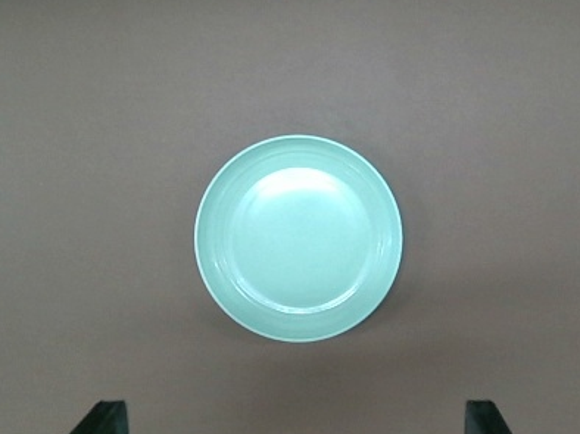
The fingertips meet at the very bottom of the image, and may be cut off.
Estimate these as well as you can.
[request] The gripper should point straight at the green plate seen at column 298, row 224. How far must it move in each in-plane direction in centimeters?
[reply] Left by 2.6 centimetres, up by 0.1 centimetres.
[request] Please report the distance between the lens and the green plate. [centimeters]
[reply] About 56.4 centimetres.
